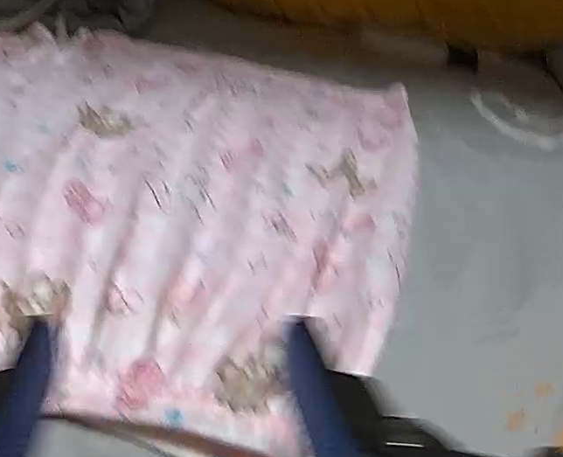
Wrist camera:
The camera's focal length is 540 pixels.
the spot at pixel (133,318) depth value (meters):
0.204
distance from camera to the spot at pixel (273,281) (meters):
0.241
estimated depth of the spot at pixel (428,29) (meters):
0.686
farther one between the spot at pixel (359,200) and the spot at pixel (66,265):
spot at pixel (359,200)
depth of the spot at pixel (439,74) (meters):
0.599
